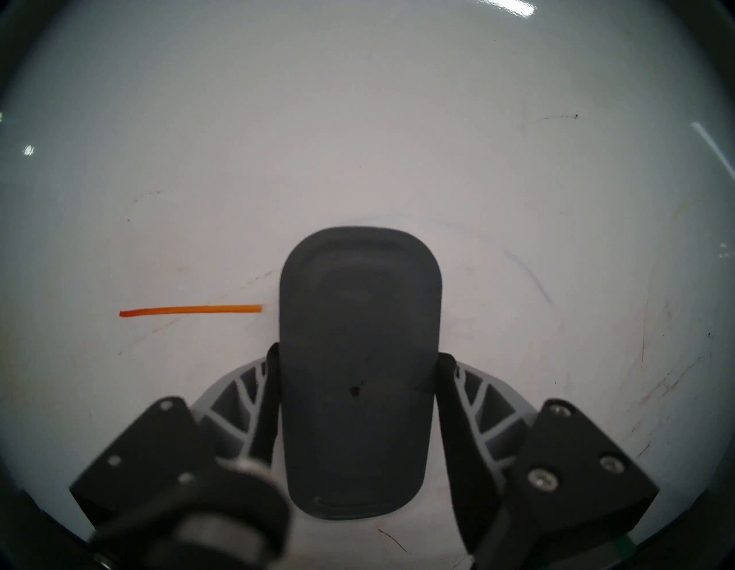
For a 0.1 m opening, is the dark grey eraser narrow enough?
yes
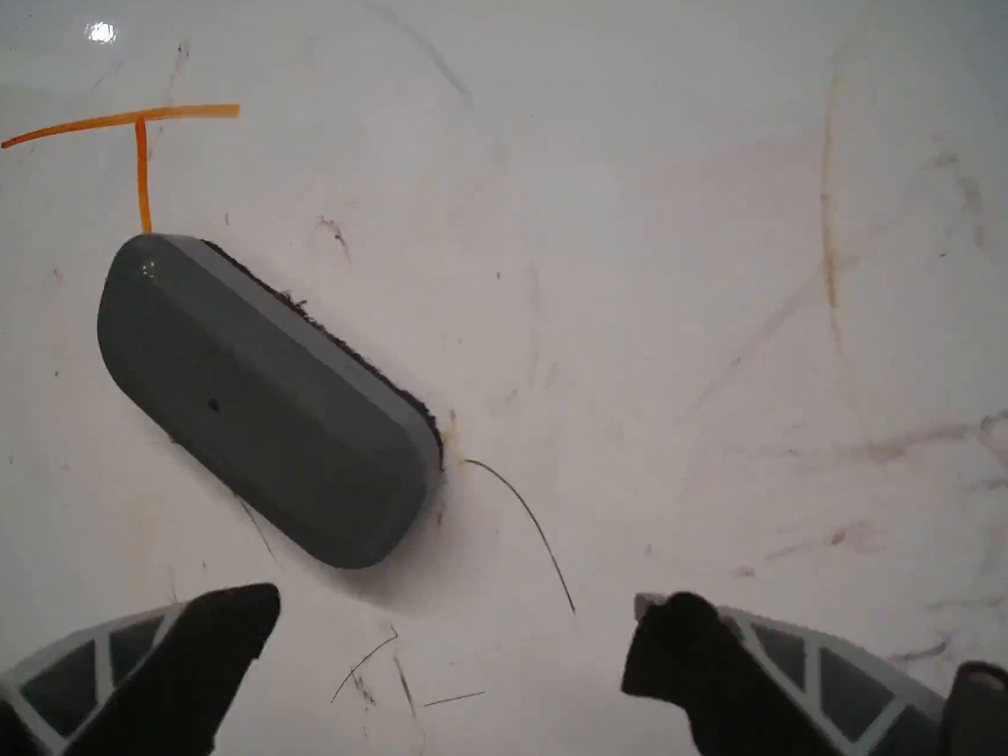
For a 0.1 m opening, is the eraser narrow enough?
yes
